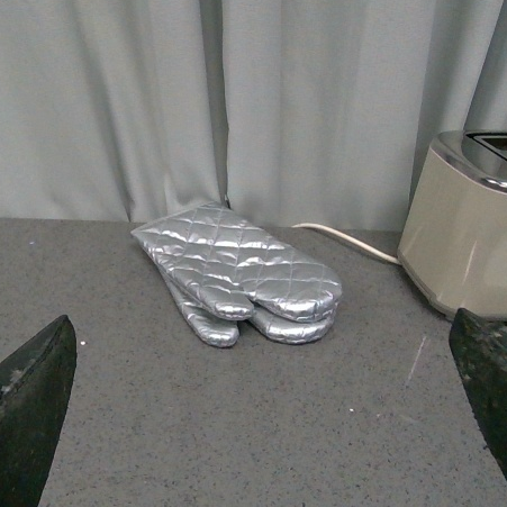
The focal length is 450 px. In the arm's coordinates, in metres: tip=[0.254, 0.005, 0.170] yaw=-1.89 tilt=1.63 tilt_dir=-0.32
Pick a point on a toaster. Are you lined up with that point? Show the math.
Toaster: pixel (487, 247)
Where the gripper would land, going straight down: below the image
Error right in the image ≈ 0.272 m
Error up in the image ≈ 0.322 m
Image right, in the arm's axes = (cos(yaw), sin(yaw)) = (cos(-1.89), sin(-1.89)) = (-0.314, -0.949)
Image up, in the arm's axes = (-sin(yaw), cos(yaw)) = (0.949, -0.314)
Move = error right * image right + error up * image up = 0.272 * (-0.314, -0.949) + 0.322 * (0.949, -0.314) = (0.220, -0.359) m
Goal = tip + move = (0.254, 0.005) + (0.220, -0.359) = (0.474, -0.354) m
Distance to move = sqrt(0.220^2 + (-0.359)^2) = 0.421 m
Lined up (within 0.02 m)? 0.421 >= 0.02, so no
